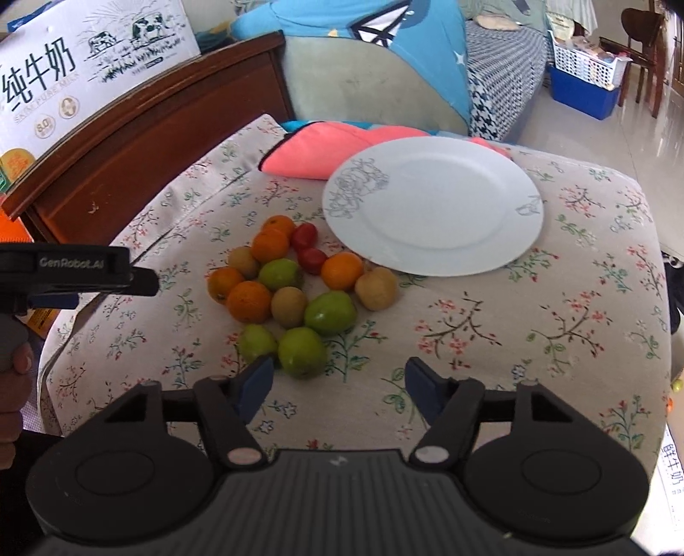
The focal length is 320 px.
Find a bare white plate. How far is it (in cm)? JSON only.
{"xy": [431, 200], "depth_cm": 28.0}
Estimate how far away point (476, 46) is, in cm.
65.8
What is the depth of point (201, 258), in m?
0.304
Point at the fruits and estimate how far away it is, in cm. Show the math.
Pixel: (294, 283)
Endpoints: (277, 259), (281, 288)
Span in pixels = sqrt((281 - 277)**2 + (288 - 259)**2) = 29 px
Physical span ~ 2.2 cm
Depth = focal length * physical span / span in pixels = 320 * 2.2 / 29 = 24.3 cm
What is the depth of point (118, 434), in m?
0.054
